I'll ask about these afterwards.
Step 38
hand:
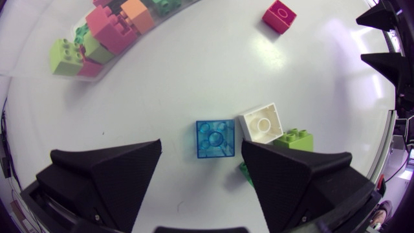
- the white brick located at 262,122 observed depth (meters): 0.121
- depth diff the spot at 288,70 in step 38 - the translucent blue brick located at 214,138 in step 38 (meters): 0.023
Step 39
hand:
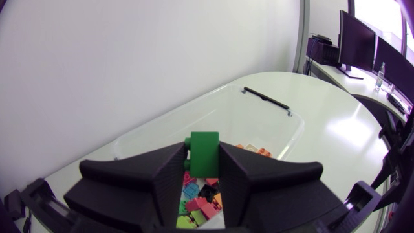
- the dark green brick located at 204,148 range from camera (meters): 0.093
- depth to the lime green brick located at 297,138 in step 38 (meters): 0.112
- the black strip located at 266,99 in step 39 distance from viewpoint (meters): 0.259
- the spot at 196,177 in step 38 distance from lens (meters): 0.138
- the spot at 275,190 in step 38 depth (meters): 0.059
